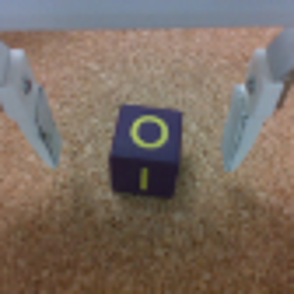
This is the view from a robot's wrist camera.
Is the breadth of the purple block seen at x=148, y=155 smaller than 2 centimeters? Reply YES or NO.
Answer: NO
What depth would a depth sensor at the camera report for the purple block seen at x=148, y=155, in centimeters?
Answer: 17.6 centimeters
